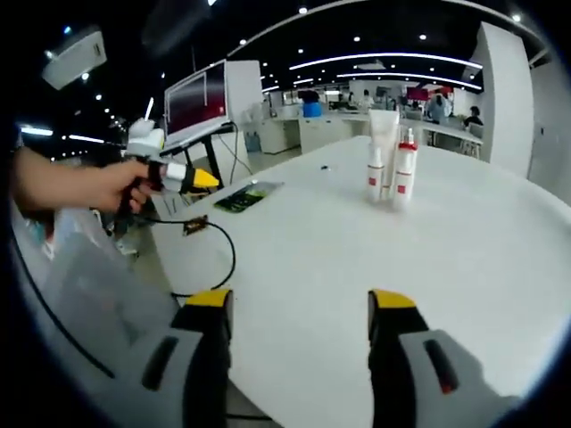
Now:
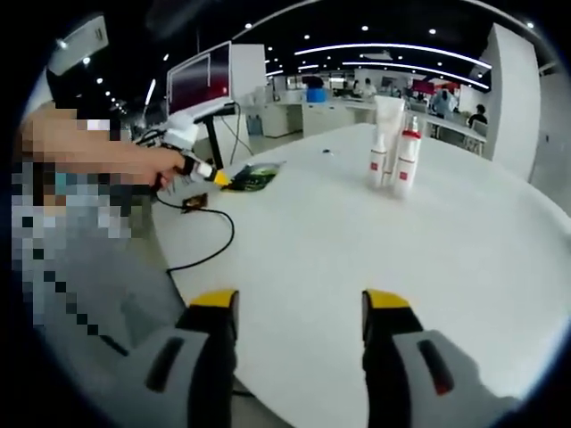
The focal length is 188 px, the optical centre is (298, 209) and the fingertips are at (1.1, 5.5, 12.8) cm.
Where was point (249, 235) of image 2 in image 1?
[248, 251]
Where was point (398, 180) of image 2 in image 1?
[396, 194]
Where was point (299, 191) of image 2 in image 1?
[298, 209]
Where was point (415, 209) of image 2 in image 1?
[414, 219]
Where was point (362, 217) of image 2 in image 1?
[362, 232]
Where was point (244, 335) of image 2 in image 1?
[242, 340]
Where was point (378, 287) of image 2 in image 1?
[383, 288]
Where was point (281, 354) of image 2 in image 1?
[283, 363]
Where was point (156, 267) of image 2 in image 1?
[159, 289]
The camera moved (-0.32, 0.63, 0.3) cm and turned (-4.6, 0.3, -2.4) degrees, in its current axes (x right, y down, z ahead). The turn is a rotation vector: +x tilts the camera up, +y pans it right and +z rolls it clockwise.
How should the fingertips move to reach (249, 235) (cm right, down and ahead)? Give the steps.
Match in image 1: (248, 251)
Lens distortion: small
Corrected for the turn = (248, 251) rotated by (4.6, -0.3, 2.4) degrees = (246, 233)
Parallax in x = 246 - 249 = -3 px, too small to triangulate
Depth by eye ≈ 27.0 cm
Right of the camera ≈ -7.3 cm
Down from the camera ≈ 3.8 cm
Offset = (right, down, depth) - fingertips = (-7.3, 3.8, 27.0) - (1.1, 5.5, 12.8) = (-8.4, -1.7, 14.2) cm
Between the fingers? no
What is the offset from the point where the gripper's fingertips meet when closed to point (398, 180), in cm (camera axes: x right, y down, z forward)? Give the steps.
Match in image 1: (396, 194)
Lens distortion: too large to triangulate
Depth by eye ≈ 30.5 cm
Right of the camera ≈ 18.2 cm
Down from the camera ≈ -5.3 cm
Offset = (right, down, depth) - fingertips = (18.2, -5.3, 30.5) - (1.1, 5.5, 12.8) = (17.1, -10.8, 17.7) cm
Between the fingers? no
